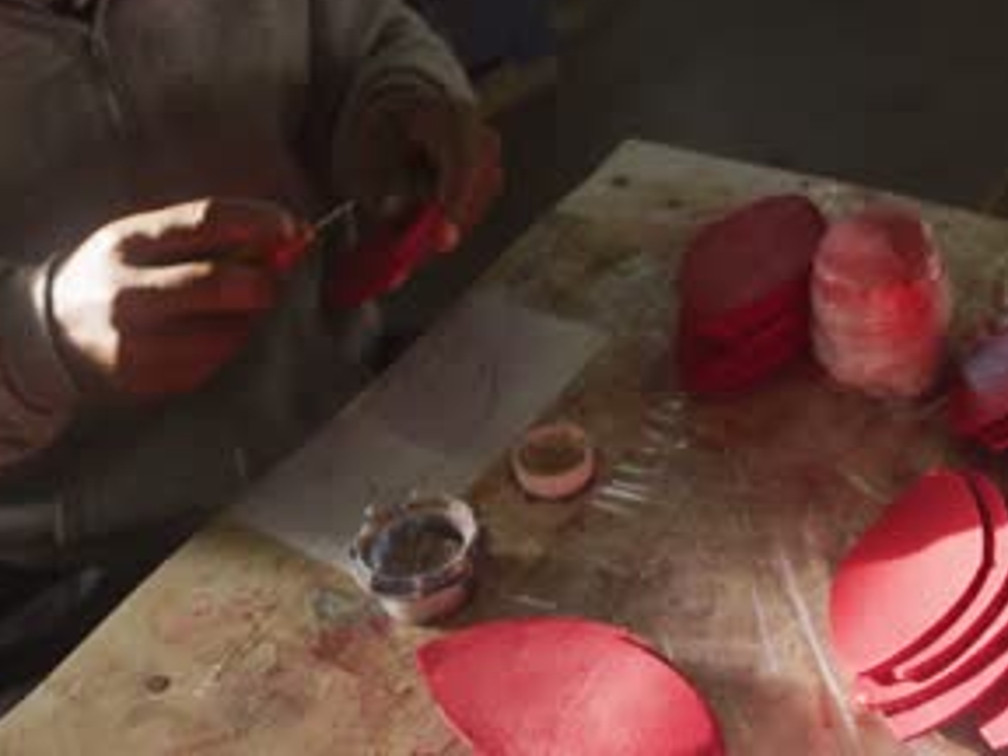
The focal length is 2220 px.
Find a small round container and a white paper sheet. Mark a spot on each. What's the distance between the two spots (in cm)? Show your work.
Small round container: at (418, 558), depth ≈ 112.0 cm
White paper sheet: at (425, 421), depth ≈ 122.2 cm
Gap in the image plane ≈ 6.3 cm
Depth gap = 122.2 - 112.0 = 10.2 cm
Straight-line distance = sqrt(gap in the image plane^2 + depth gap^2) = sqrt(6.3^2 + 10.2^2) = 12.0 cm
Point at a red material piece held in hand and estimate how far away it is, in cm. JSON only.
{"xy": [383, 260], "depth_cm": 126.9}
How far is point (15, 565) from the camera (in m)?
1.26
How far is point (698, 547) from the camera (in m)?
1.12
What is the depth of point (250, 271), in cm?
109.4
